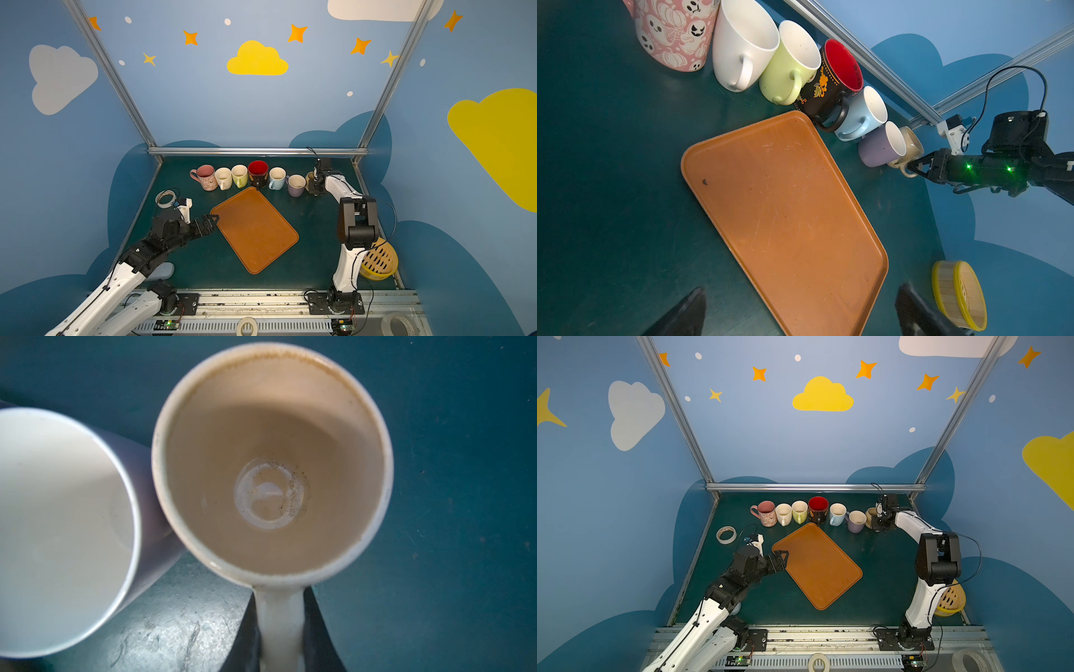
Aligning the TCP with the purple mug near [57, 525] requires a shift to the left.
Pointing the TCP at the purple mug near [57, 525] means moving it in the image up.
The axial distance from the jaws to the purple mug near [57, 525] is 25 mm.
